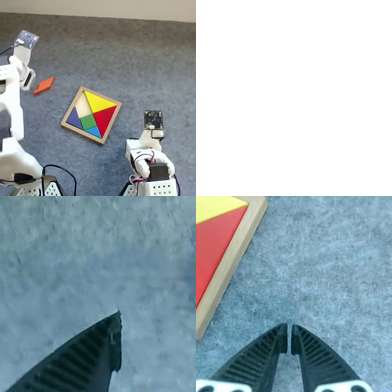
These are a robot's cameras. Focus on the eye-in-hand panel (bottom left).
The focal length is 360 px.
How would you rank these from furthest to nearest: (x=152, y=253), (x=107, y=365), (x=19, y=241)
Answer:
(x=19, y=241) → (x=152, y=253) → (x=107, y=365)

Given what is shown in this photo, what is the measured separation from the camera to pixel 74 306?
0.626ft

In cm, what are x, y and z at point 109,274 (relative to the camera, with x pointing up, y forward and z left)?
(1.0, 18.1, -0.6)

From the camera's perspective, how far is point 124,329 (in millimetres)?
185

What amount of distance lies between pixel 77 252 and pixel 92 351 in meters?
0.084

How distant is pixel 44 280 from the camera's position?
193mm

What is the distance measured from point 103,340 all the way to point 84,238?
0.259 ft

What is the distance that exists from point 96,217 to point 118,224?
0.040ft

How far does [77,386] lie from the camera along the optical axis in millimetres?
96

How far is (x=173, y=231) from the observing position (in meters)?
0.166

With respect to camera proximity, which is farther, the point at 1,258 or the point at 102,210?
the point at 1,258

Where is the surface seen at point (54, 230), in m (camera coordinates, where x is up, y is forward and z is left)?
(0.033, 0.185, 0.022)

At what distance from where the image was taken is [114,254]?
0.178 metres

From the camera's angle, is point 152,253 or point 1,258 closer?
point 152,253

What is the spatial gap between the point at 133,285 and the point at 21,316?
0.065 metres

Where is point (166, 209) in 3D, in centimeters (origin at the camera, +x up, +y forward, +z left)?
(4.0, 16.5, -3.2)

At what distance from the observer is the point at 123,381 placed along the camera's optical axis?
7.54 inches

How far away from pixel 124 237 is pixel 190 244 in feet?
0.108

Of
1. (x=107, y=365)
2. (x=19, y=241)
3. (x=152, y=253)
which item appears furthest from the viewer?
(x=19, y=241)

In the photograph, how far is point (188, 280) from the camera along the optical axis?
0.169m

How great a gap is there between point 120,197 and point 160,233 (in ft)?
0.085

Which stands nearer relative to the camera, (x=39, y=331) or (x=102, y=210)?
(x=102, y=210)

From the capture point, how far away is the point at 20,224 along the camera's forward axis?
190 millimetres
